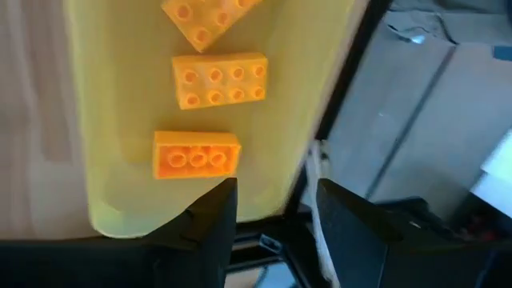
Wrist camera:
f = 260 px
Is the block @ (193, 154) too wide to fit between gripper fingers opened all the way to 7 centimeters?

No

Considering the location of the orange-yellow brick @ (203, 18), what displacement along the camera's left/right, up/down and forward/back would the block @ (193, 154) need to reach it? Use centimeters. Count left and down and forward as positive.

[-1.7, -8.5, -4.2]

